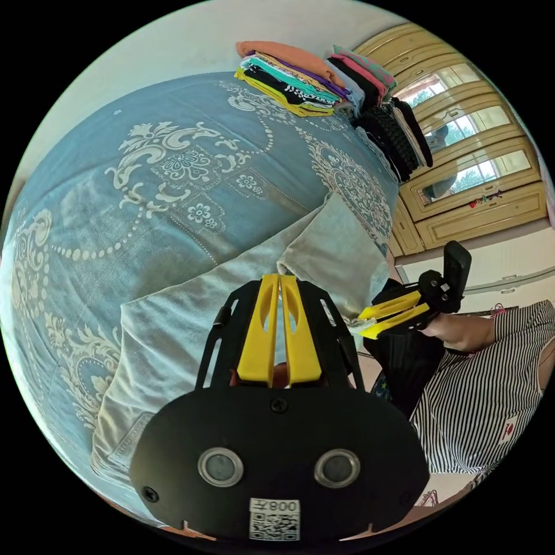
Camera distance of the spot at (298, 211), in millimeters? The camera is 356mm from the spot at (298, 211).
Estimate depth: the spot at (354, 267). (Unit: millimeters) It's about 369mm away.
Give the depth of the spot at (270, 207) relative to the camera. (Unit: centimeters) Its depth is about 32.5cm.
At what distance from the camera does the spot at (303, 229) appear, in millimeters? I'd say 317mm.
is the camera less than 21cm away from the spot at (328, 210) no
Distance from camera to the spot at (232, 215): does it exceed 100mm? yes
